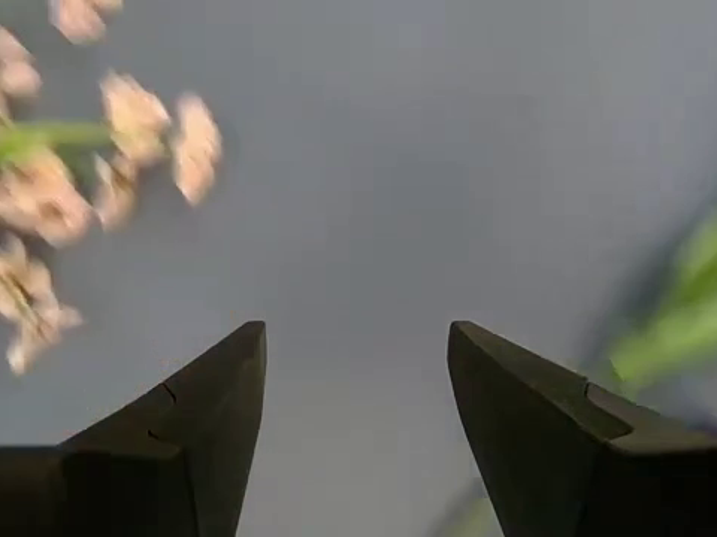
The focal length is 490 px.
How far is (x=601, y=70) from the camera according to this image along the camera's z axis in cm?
18.2

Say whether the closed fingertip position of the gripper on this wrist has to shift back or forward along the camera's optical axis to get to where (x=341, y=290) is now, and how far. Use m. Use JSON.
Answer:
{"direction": "forward", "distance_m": 0.083}

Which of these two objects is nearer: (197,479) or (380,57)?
(197,479)

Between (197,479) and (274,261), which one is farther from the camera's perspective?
(274,261)

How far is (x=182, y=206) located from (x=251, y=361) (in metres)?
0.129

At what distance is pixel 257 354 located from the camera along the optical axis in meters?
0.091

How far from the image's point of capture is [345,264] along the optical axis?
192 mm

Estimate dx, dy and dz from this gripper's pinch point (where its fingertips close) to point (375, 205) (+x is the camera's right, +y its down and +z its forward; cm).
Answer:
(0.4, -4.3, 8.0)

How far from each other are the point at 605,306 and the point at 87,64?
229 millimetres

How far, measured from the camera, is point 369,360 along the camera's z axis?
0.636ft

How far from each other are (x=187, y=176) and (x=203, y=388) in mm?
134

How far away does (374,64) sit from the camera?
18.7 cm

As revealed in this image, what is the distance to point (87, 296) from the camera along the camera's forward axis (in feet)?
0.653

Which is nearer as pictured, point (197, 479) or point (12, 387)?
point (197, 479)

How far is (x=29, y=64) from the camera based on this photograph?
193 millimetres

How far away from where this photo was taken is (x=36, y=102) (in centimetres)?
19.5

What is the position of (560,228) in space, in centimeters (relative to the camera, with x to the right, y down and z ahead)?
(7.5, -1.5, 18.7)

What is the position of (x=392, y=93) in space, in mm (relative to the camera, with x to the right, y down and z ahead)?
(13, -68, 187)

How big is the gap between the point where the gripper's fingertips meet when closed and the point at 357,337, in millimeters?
84

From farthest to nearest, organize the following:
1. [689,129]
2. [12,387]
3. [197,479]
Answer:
[12,387]
[689,129]
[197,479]

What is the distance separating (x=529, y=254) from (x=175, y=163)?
14.4cm

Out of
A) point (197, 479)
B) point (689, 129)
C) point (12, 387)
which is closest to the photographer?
point (197, 479)

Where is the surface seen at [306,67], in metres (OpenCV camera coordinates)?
(-0.020, -0.079, 0.188)

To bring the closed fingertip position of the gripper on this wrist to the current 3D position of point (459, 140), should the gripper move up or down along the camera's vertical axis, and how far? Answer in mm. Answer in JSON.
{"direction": "up", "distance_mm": 66}

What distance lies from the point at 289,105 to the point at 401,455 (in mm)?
147

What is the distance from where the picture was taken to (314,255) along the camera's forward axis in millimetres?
192

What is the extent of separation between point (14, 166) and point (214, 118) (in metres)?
0.081
